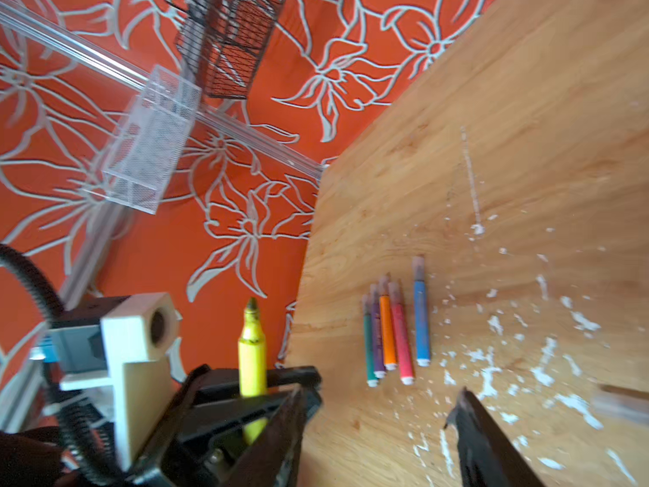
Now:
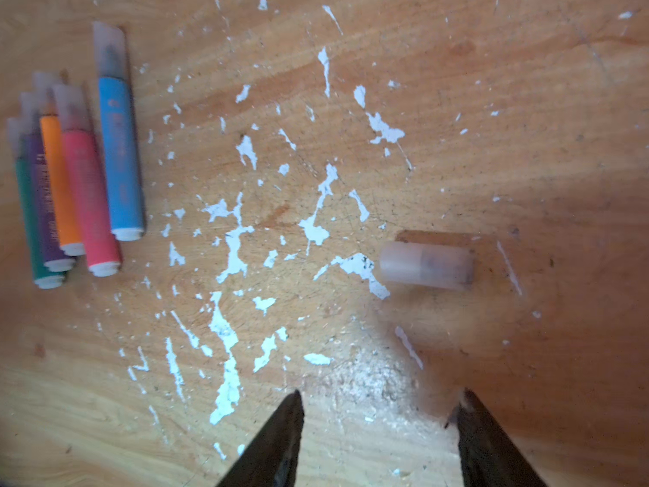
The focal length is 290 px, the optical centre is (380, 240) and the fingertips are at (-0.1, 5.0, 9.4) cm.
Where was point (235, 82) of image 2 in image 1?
[486, 287]
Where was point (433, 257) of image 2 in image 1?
[630, 404]
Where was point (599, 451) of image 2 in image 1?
out of view
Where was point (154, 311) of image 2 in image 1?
[433, 411]
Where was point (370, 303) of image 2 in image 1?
[586, 430]
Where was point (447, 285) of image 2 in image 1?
[647, 426]
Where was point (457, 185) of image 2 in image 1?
[640, 360]
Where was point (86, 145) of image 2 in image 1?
[401, 311]
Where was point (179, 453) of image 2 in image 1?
out of view
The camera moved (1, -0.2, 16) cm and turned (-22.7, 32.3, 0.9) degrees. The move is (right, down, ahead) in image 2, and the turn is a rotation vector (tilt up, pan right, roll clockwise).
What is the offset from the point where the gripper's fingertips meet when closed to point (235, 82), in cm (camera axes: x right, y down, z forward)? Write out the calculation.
Match in image 1: (486, 287)
Lens distortion: small, but non-square pixels can throw off triangulation
Depth ≈ 16.2 cm
Right of the camera ≈ -8.1 cm
Down from the camera ≈ -8.3 cm
Offset = (right, down, depth) − fingertips = (-8.1, -8.3, 16.2) − (-0.1, 5.0, 9.4) = (-8.0, -13.3, 6.8) cm
If I closed now, would that point be between the fingertips? no
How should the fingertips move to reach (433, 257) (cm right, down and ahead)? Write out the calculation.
Match in image 1: (630, 404)
Lens distortion: small, but non-square pixels can throw off triangulation
Depth ≈ 11.1 cm
Right of the camera = (x − centre x) × depth ÷ focal length = (433 − 380) × 11.1 ÷ 290 = 2.0 cm
Down from the camera = (y − centre y) × depth ÷ focal length = (257 − 240) × 11.1 ÷ 290 = 0.7 cm
Offset = (right, down, depth) − fingertips = (2.0, 0.7, 11.1) − (-0.1, 5.0, 9.4) = (2.1, -4.3, 1.7) cm
If I closed now, would that point be between the fingertips? no
